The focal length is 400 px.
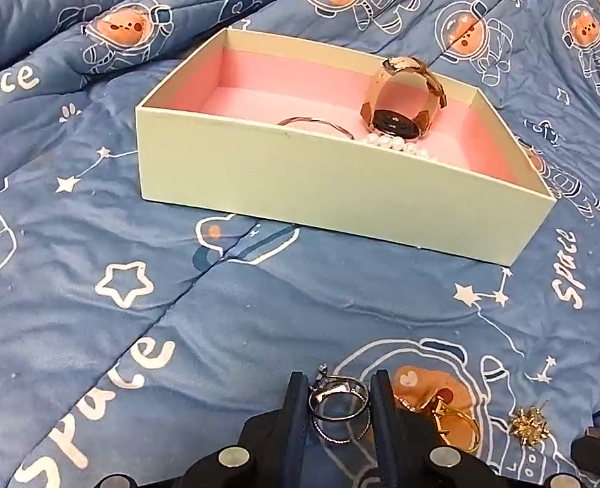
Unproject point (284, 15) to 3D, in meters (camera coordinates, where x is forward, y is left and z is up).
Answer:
(0.318, 0.019, 0.209)

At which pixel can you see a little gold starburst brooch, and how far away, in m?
(529, 425), 0.127 m

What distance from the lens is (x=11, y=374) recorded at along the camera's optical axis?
0.104 meters

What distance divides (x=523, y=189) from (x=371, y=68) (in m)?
0.159

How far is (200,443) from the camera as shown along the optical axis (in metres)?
0.107

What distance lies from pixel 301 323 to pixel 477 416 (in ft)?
0.252

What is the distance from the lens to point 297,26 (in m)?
0.325

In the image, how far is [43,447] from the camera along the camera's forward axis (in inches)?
3.57

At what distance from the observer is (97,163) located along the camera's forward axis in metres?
0.189

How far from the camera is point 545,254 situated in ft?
0.681

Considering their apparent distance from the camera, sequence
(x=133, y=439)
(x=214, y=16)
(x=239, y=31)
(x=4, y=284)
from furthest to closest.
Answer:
(x=214, y=16) → (x=239, y=31) → (x=4, y=284) → (x=133, y=439)

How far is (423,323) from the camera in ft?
0.513

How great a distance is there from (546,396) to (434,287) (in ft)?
0.239

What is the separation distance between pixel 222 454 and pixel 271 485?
13mm

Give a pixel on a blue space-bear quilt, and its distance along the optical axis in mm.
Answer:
(19, 311), 121 mm

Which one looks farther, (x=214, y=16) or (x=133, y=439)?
(x=214, y=16)

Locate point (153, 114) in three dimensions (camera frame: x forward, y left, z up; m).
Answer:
(0.152, 0.062, 0.055)

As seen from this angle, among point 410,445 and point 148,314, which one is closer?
point 410,445

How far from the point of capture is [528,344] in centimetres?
15.8
